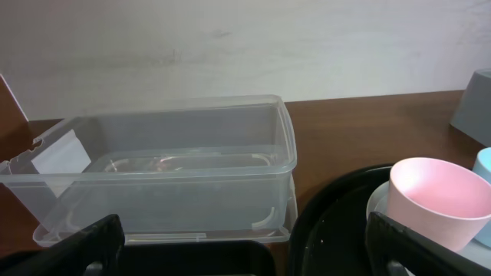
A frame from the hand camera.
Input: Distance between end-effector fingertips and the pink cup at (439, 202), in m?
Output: 0.239 metres
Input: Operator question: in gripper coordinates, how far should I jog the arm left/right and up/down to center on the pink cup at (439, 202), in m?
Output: 0.188 metres to the right, then 0.088 metres down
